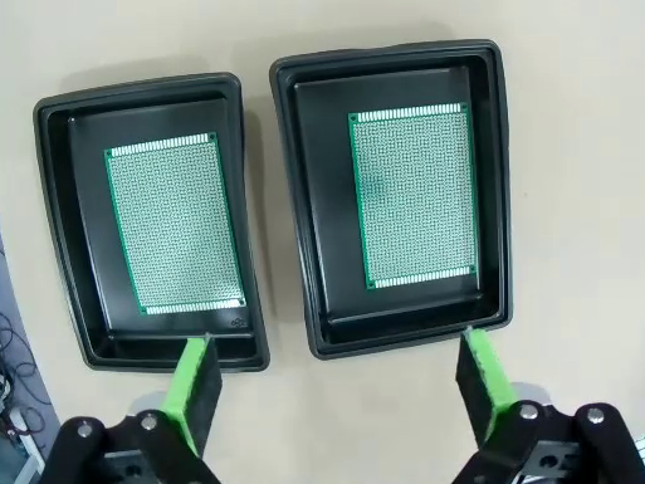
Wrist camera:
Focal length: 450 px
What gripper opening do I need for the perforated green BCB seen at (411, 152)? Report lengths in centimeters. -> About 7.9 cm across.
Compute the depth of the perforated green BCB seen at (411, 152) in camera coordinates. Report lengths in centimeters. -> Its depth is about 28.9 cm.
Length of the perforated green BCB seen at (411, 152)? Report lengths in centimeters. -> It's 11.8 cm long.
